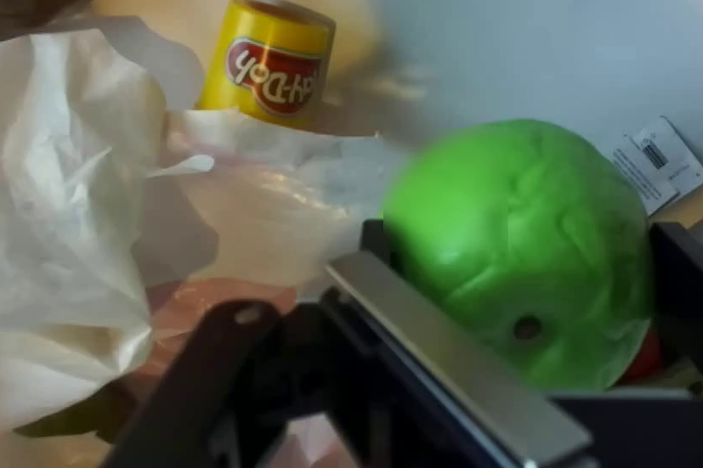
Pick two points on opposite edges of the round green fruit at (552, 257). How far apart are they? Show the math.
Real size: about 6.8 cm
Opposite edges: (426, 151), (645, 335)
Size in pixels = sqrt((645 - 426)^2 + (335 - 151)^2) = 286 px
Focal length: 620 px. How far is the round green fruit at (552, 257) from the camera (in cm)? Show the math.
Depth = focal length * real size / size in pixels = 620 * 6.8 / 286 = 14.7 cm
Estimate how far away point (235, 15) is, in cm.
22.7
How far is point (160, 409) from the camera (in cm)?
8.5
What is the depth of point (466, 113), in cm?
26.4
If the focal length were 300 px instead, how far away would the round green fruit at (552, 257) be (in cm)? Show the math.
Depth = focal length * real size / size in pixels = 300 * 6.8 / 286 = 7.1 cm
